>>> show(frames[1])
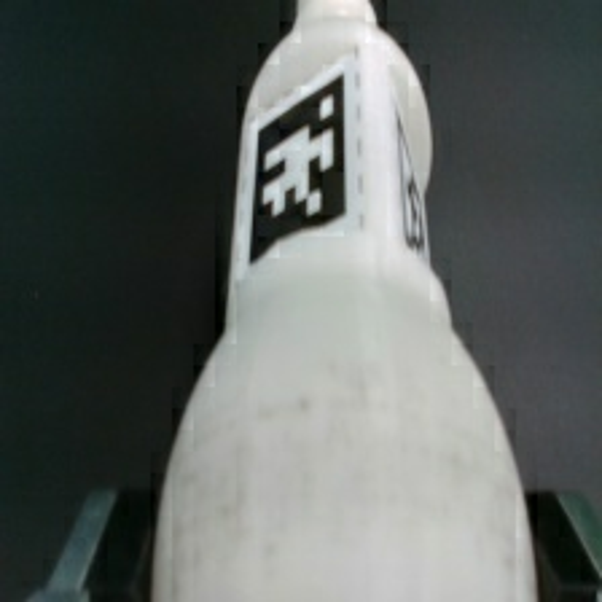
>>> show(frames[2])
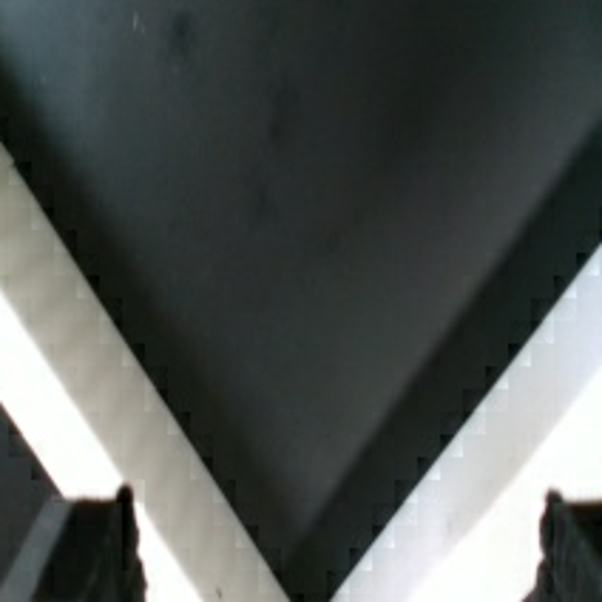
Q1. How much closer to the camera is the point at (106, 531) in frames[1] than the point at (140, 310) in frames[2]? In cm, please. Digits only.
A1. 9.6

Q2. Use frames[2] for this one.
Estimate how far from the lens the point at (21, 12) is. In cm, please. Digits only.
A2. 15.4

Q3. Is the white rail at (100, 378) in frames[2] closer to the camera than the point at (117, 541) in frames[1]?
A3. No.

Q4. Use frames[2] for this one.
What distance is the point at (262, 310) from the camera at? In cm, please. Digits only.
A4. 16.2

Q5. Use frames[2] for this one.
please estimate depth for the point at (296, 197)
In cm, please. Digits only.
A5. 15.2

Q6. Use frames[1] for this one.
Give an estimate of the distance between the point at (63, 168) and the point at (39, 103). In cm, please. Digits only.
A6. 1.9

